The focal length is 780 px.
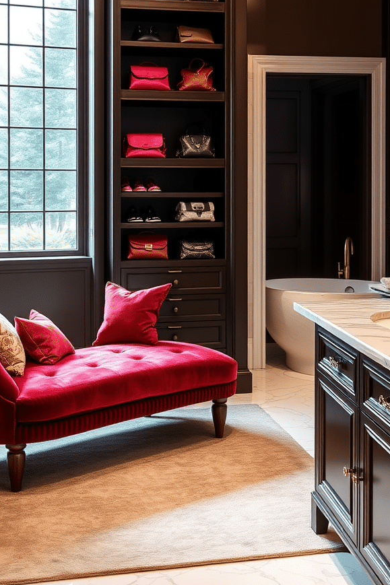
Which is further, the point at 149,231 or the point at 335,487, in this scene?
the point at 149,231

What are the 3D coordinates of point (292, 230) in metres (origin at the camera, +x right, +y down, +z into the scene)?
(0.88, -0.57, 7.04)

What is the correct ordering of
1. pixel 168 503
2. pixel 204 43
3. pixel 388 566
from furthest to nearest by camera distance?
pixel 204 43
pixel 168 503
pixel 388 566

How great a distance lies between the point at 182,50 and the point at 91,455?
2750 mm

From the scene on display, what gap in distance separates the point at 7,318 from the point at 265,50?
255 cm

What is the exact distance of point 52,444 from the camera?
410 centimetres

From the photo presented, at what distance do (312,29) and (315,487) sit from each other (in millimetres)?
3472

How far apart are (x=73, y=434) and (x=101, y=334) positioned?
0.96 meters

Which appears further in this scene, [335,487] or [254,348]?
[254,348]

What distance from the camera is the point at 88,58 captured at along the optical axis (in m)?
5.21

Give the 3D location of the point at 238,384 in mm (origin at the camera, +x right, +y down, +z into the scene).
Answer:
(286, 602, 5168)

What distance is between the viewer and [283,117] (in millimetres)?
6867

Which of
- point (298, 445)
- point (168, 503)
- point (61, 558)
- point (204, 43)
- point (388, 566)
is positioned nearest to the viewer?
point (388, 566)

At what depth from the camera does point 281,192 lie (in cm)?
697

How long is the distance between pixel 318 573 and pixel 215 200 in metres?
3.02

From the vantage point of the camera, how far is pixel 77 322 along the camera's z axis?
5320 millimetres

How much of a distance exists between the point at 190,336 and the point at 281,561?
95.3 inches

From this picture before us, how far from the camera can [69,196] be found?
17.4ft

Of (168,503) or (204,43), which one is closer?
(168,503)

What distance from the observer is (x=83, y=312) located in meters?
5.32

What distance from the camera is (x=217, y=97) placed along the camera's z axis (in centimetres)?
502

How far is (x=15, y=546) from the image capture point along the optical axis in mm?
2913

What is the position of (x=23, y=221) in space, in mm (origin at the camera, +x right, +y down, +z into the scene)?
(-1172, -487, 5234)
